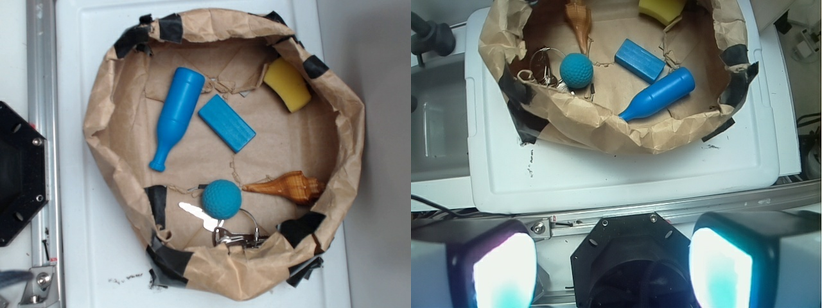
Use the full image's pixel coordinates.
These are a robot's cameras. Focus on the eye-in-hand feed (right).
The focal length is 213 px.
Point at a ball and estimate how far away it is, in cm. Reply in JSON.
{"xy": [576, 70], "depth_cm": 25.5}
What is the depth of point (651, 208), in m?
0.282
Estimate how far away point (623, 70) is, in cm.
28.3
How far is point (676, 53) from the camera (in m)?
0.274
